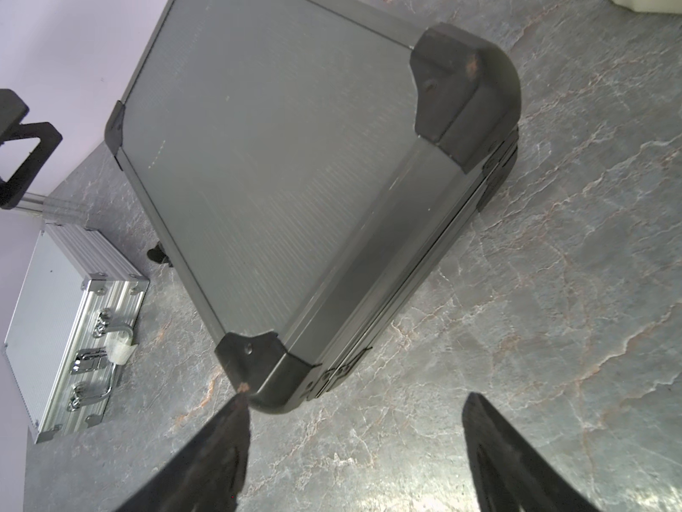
| less depth (the surface at <368, 272> vs the surface at <145, 277>) | the surface at <368, 272> |
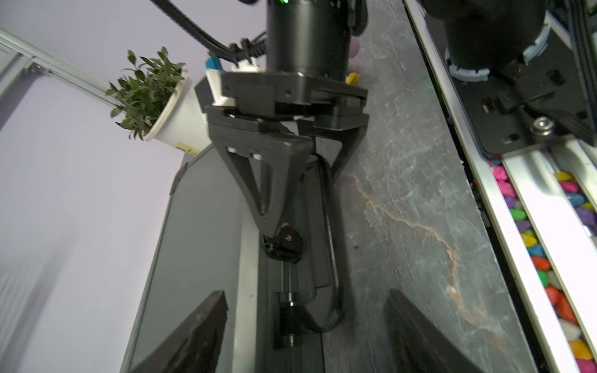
| less depth (the surface at <303, 155> vs the surface at <84, 187>) | the surface at <303, 155> |
